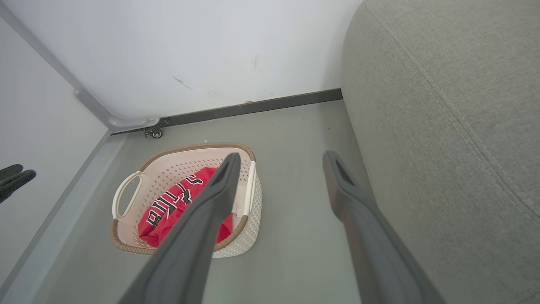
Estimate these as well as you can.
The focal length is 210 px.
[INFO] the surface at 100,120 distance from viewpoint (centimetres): 72.7
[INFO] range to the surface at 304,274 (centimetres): 41.8
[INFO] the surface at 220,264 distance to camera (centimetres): 46.2
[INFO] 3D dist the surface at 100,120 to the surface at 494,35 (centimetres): 98.9
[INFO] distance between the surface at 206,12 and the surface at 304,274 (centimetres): 63.6
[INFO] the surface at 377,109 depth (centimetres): 30.0
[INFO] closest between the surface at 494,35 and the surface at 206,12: surface at 494,35
